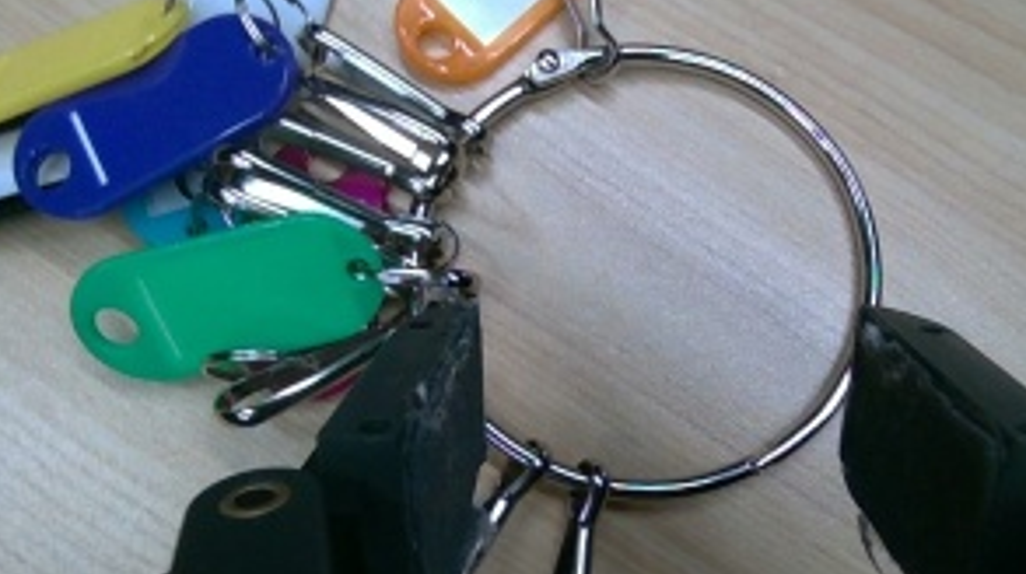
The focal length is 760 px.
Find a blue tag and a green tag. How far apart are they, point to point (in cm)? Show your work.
Blue tag: pixel (106, 141), depth ≈ 11.7 cm
Green tag: pixel (267, 285), depth ≈ 11.6 cm
Gap across the image ≈ 3.4 cm
Depth gap = 11.7 - 11.6 = 0.1 cm
Straight-line distance = √(gap across the image² + depth gap²) = √(3.4² + 0.1²) = 3.4 cm
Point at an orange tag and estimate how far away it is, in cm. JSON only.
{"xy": [477, 1], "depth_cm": 14.4}
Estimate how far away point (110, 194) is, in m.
0.116
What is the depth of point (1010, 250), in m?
0.152
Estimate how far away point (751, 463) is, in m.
0.133
